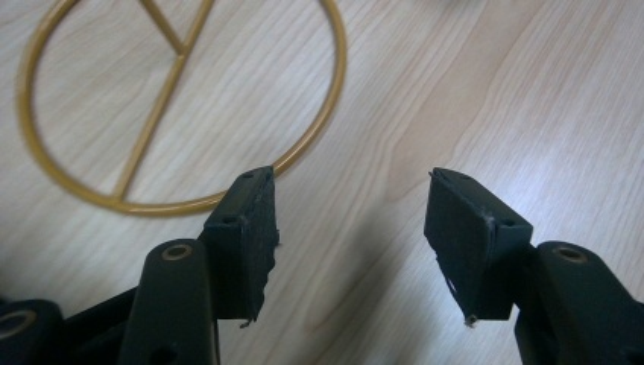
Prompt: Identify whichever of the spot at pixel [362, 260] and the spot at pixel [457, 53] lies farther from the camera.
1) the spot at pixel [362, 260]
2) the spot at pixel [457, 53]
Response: 2

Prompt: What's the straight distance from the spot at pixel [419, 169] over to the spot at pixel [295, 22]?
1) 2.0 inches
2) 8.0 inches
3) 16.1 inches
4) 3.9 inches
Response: 4

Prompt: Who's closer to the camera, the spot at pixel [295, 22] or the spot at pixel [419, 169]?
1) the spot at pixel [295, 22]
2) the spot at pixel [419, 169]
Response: 2

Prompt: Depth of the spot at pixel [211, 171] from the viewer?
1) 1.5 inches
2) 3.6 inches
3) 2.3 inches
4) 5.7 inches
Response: 4

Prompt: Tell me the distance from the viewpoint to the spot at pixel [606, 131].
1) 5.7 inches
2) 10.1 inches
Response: 1

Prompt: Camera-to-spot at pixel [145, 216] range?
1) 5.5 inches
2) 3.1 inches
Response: 1

